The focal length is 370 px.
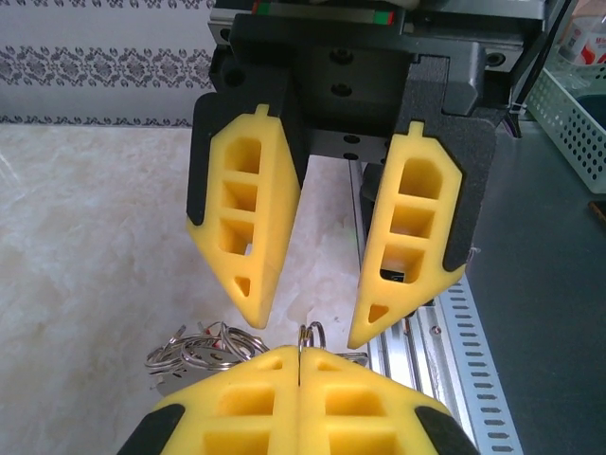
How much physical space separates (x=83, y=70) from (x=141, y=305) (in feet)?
1.587

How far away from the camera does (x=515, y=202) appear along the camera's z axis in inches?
21.18

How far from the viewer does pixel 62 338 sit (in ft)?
1.302

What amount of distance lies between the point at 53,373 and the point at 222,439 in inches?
15.95

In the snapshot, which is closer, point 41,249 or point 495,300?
point 495,300

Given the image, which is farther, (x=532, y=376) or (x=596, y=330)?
(x=596, y=330)

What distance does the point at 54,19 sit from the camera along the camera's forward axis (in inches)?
23.46

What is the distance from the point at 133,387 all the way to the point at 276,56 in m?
0.362

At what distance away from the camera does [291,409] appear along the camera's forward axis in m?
0.064

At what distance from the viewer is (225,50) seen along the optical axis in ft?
0.409

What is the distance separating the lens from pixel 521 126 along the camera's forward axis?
2.185 feet

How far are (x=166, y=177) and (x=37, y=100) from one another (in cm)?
36.5

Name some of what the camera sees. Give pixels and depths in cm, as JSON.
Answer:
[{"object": "white plastic basket", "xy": [568, 123], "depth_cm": 58.4}]

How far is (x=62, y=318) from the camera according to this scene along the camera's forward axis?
412 millimetres

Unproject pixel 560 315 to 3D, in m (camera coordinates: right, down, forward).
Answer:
(0.299, 0.096, 0.418)

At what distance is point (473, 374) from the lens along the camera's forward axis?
0.375m

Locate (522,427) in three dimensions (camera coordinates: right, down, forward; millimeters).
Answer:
(210, 183, 343)

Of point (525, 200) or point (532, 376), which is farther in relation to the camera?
point (525, 200)
